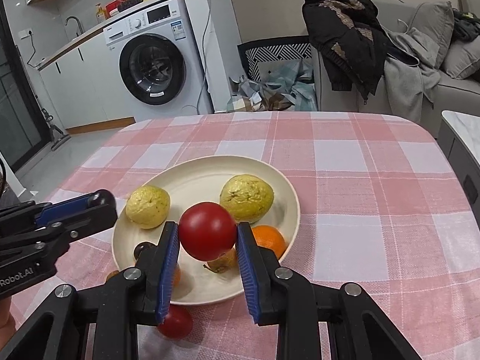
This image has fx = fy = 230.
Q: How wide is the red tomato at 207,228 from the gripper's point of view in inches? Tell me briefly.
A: 1.2 in or so.
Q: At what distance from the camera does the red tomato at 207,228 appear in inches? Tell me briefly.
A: Its depth is about 4.4 in.
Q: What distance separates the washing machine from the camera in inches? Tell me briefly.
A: The camera is 47.4 in from the washing machine.
